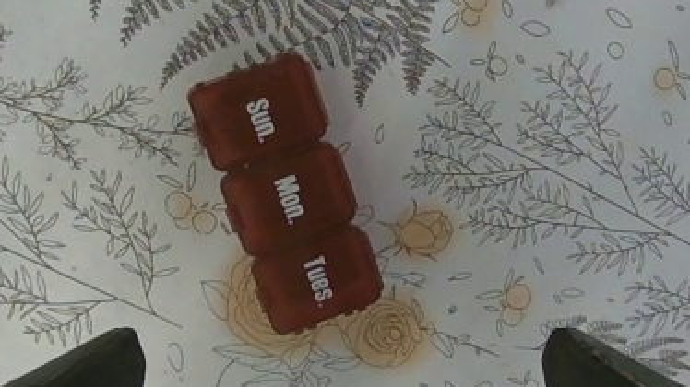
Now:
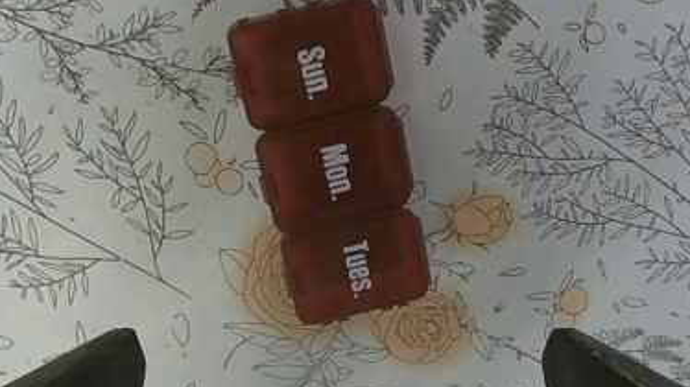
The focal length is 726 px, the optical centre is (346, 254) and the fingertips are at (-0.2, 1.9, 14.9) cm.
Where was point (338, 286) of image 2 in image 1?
[304, 300]
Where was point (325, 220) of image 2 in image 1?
[285, 242]
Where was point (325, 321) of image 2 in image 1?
[296, 330]
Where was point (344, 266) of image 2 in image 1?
[306, 279]
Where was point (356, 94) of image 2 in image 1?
[299, 134]
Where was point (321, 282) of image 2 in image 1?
[289, 297]
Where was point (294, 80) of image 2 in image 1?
[246, 127]
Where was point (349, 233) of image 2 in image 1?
[307, 251]
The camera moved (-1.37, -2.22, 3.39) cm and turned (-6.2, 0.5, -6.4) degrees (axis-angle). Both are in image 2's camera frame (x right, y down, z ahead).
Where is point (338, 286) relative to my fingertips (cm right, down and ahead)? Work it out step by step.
Same point in image 1: (304, 300)
Lens distortion: small
Without the rotation = (304, 300) rotated by (6.2, -0.5, 6.4) degrees = (297, 216)
Parallax in y = 216 - 286 = -70 px
Pixels from centre = 216 - 254 = -38 px
Depth = (focal length * move down - pixels from centre * move ahead) / parallax = (726 * (-2.22) - (-38) * 3.39) / (-70) = (-1611.72 - (-128.82)) / (-70) = -1482.9 / (-70) = 21.2 cm
Right of the camera = (x - centre x) * depth / focal length = (338 - 346) * 21.2 / 726 = -0.2 cm
Down from the camera = (y - centre y) * depth / focal length = (286 - 254) * 21.2 / 726 = 0.9 cm
Offset = (right, down, depth) - fingertips = (-0.2, 0.9, 21.2) - (-0.2, 1.9, 14.9) = (0.0, -1.0, 6.3) cm
Between the fingers? no
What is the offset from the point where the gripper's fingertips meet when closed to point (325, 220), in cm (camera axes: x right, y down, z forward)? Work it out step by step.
Same point in image 1: (285, 242)
Lens distortion: small
Without the rotation = (285, 242) rotated by (6.2, -0.5, 6.4) degrees = (284, 156)
Parallax in y = 156 - 220 = -64 px
Pixels from centre = 156 - 254 = -98 px
Depth = (focal length * move down - pixels from centre * move ahead) / parallax = (726 * (-2.22) - (-98) * 3.39) / (-64) = (-1611.72 - (-332.22)) / (-64) = -1279.5 / (-64) = 20.0 cm
Right of the camera = (x - centre x) * depth / focal length = (325 - 346) * 20.0 / 726 = -0.6 cm
Down from the camera = (y - centre y) * depth / focal length = (220 - 254) * 20.0 / 726 = -0.9 cm
Offset = (right, down, depth) - fingertips = (-0.6, -0.9, 20.0) - (-0.2, 1.9, 14.9) = (-0.4, -2.8, 5.1) cm
Between the fingers? no
